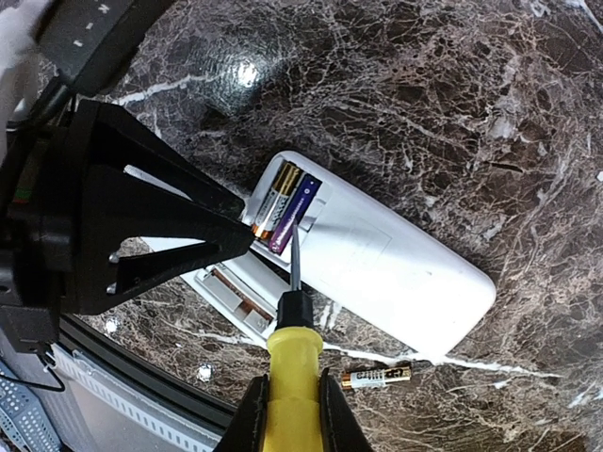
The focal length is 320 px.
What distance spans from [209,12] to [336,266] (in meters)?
0.16

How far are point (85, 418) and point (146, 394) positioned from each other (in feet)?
0.76

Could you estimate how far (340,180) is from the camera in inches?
5.83

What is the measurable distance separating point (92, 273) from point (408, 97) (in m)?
0.15

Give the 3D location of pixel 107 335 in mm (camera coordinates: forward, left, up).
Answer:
(265, 178, -105)

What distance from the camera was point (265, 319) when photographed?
0.18 m

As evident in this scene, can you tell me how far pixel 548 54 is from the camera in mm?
107

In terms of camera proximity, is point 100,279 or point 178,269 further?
point 178,269

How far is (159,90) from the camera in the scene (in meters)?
0.17

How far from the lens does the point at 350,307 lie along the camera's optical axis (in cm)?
15.6

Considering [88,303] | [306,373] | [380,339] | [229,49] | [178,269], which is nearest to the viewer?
[306,373]

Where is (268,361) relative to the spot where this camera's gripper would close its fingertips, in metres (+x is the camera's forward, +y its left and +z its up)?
(0.115, 0.017, -0.040)

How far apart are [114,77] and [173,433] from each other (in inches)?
13.60

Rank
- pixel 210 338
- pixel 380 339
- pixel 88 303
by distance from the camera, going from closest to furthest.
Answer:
pixel 88 303 → pixel 380 339 → pixel 210 338

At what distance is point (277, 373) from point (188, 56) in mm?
169

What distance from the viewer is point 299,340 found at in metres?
0.10

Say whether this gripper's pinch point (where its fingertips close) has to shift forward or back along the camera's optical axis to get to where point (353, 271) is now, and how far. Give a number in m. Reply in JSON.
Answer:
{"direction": "forward", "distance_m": 0.057}

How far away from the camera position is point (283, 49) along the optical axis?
147 millimetres

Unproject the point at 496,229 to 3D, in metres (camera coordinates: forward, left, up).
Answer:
(0.141, -0.103, -0.001)

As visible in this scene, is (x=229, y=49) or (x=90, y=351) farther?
(x=90, y=351)

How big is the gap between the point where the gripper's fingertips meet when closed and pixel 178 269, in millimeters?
72

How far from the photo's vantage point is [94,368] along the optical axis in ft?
0.95

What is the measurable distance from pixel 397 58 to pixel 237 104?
85 millimetres

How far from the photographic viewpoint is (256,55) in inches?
5.98

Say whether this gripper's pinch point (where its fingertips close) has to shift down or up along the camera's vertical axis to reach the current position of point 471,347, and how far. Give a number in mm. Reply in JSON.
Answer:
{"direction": "down", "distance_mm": 19}

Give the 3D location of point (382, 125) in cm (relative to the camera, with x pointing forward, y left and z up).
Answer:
(14.5, -4.3, 4.8)
